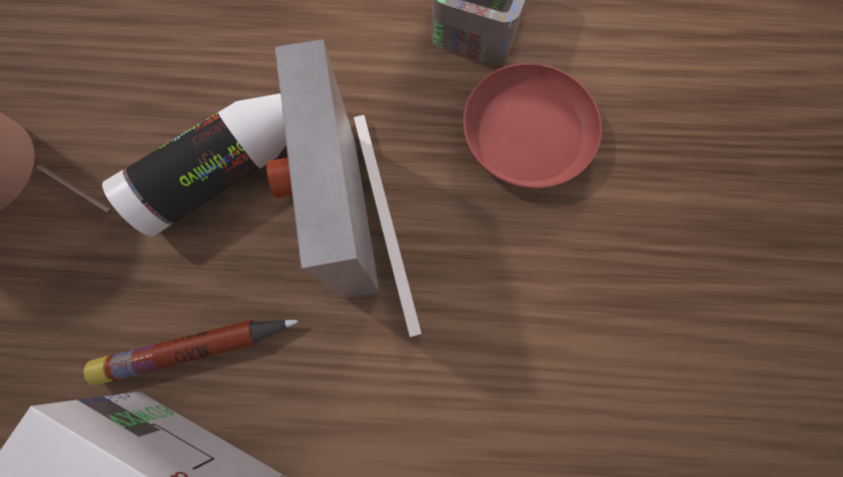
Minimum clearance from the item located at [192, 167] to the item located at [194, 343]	75 millimetres
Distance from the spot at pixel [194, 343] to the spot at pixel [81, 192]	156 millimetres
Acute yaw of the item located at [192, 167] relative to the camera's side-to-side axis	36 deg
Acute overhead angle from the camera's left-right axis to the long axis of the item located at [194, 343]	14 deg
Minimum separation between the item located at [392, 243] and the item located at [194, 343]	73 millimetres
